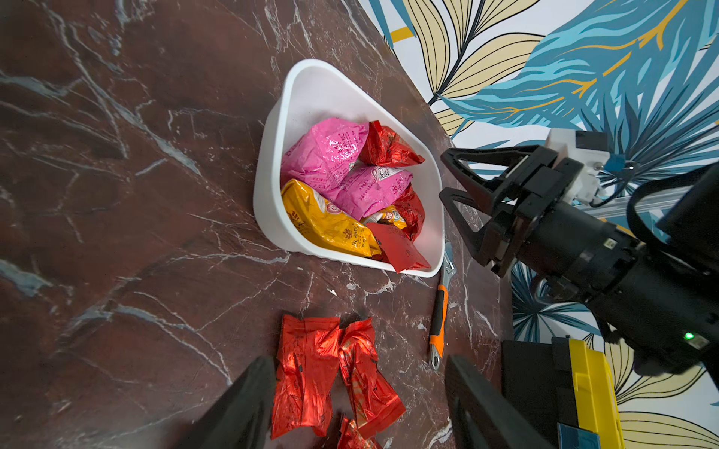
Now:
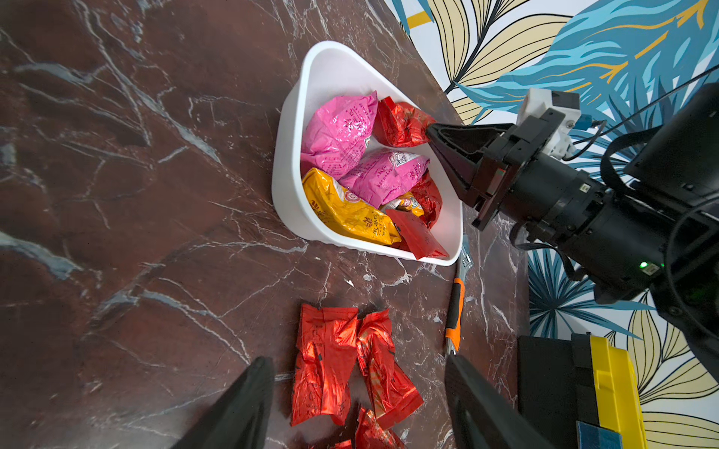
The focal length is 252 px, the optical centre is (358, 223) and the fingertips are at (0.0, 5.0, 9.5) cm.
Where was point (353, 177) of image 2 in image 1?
[336, 189]
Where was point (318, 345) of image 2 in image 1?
[298, 356]
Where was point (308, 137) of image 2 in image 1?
[299, 155]
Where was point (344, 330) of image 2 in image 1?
[326, 340]
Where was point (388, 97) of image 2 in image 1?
[376, 120]
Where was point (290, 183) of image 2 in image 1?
[270, 195]
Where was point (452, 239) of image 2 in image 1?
[434, 250]
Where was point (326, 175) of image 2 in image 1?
[306, 186]
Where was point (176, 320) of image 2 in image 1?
[152, 334]
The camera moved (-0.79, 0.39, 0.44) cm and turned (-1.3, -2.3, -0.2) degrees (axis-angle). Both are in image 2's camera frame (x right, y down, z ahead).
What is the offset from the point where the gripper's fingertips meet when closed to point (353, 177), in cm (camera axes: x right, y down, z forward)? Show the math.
Same point in image 1: (336, 189)
Lens distortion: small
Corrected for the turn = (336, 189) rotated by (1.3, 2.3, 0.2) degrees = (346, 183)
Disparity in x = 346 - 353 = -7 px, too small to triangulate
Depth ≈ 25.5 cm
Right of the camera ≈ -0.5 cm
Down from the camera ≈ -4.4 cm
From the fingertips = (right, down, depth) - fingertips = (-0.5, -4.4, 25.5) - (0.0, 5.0, 9.5) = (-0.5, -9.4, 16.0) cm
If I closed now, would that point be between the fingertips? no
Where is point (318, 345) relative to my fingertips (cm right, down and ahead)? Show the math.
Same point in image 1: (298, 356)
Lens distortion: small
Corrected for the turn = (298, 356) rotated by (1.3, 2.3, 0.2) degrees = (309, 347)
Disparity in x = 309 - 318 = -9 px, too small to triangulate
Depth ≈ 20.4 cm
Right of the camera ≈ -3.3 cm
Down from the camera ≈ 9.3 cm
From the fingertips = (right, down, depth) - fingertips = (-3.3, 9.3, 20.4) - (0.0, 5.0, 9.5) = (-3.3, 4.3, 10.9) cm
If I closed now, would that point be between the fingertips? no
